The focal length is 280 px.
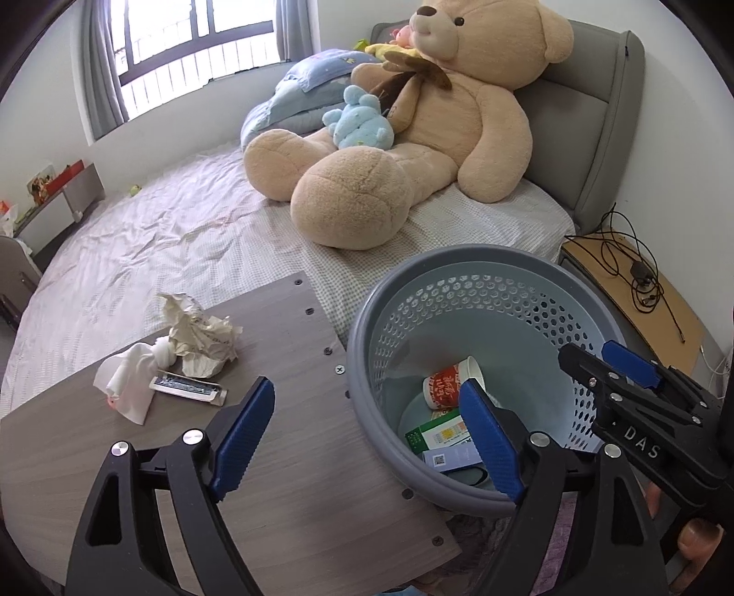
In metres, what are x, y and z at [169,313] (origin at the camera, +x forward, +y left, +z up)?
(0.186, 0.160, -0.005)

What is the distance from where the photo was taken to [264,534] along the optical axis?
142 mm

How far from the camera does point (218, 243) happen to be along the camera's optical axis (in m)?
0.557

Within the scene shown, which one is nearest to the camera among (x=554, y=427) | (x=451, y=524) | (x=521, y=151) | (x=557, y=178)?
(x=451, y=524)

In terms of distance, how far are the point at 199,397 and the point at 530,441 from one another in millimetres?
236

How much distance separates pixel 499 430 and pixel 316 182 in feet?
1.283

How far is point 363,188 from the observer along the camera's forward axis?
35.3cm

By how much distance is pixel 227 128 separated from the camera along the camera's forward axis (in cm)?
121.8

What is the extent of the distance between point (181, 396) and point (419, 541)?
0.737 ft

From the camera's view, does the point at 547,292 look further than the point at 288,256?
No

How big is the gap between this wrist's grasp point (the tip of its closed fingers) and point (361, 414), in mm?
67

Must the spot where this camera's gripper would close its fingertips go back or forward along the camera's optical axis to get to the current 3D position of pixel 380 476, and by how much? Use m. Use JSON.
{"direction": "forward", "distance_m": 0.043}

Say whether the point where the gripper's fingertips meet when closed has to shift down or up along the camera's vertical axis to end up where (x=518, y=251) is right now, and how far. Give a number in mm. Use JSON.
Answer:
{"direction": "up", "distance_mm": 98}

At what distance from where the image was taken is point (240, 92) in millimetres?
1113

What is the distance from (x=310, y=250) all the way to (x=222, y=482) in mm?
489

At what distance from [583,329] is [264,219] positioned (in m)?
0.644

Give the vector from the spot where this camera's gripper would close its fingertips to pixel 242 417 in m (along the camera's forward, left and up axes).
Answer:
(-0.044, 0.044, -0.004)

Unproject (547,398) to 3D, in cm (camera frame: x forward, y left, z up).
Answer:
(29.8, -23.4, -11.9)

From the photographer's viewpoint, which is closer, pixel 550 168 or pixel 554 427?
pixel 554 427

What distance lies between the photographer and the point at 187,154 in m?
1.195

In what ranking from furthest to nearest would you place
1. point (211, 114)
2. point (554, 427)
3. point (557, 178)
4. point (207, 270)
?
point (211, 114)
point (557, 178)
point (207, 270)
point (554, 427)

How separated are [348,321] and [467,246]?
207 mm

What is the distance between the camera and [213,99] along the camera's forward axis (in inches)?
41.97

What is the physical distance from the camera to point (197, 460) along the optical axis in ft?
0.206

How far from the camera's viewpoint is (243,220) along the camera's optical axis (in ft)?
2.015

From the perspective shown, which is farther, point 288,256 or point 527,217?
point 527,217

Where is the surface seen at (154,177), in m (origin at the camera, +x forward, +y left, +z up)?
(1.053, 1.128, 0.687)
